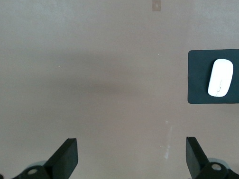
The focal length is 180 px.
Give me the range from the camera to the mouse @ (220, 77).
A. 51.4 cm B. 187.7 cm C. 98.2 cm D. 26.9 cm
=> A
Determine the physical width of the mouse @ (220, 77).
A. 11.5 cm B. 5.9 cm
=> B
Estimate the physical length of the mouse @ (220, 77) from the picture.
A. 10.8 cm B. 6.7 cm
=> A
